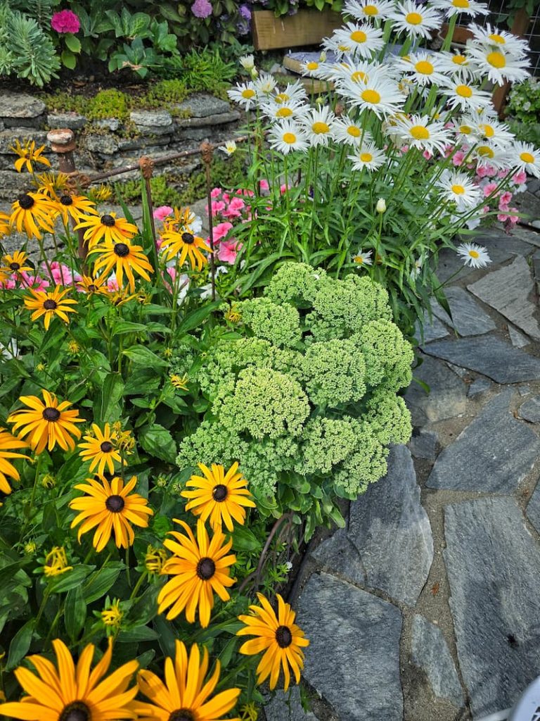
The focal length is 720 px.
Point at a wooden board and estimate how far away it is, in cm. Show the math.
Pixel: (292, 28)
Edges: (253, 32), (342, 22)
Apparent size = sqrt((342 - 253)^2 + (32 - 22)^2) = 90 px
Real size ≈ 33.7 cm
Depth = focal length * real size / apparent size = 720 * 33.7 / 90 = 269.6 cm
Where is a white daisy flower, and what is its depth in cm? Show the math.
Pixel: (498, 63)
Edges: (467, 51), (528, 77)
Apparent size = sqrt((528 - 467)^2 + (77 - 51)^2) = 66 px
Real size ≈ 11.1 cm
Depth = focal length * real size / apparent size = 720 * 11.1 / 66 = 121.1 cm
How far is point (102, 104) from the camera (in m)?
2.252
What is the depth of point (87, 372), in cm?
105.0
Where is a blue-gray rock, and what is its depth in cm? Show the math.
Pixel: (393, 531)
Edges: (390, 450), (396, 598)
Apparent size = sqrt((396 - 390)^2 + (598 - 450)^2) = 148 px
Real size ≈ 26.3 cm
Depth = focal length * real size / apparent size = 720 * 26.3 / 148 = 127.9 cm
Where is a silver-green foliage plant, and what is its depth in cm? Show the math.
Pixel: (304, 392)
Edges: (268, 513), (348, 275)
Apparent size = sqrt((348 - 268)^2 + (513 - 275)^2) = 251 px
Real size ≈ 38.1 cm
Depth = focal length * real size / apparent size = 720 * 38.1 / 251 = 109.3 cm
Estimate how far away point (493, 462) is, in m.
1.417
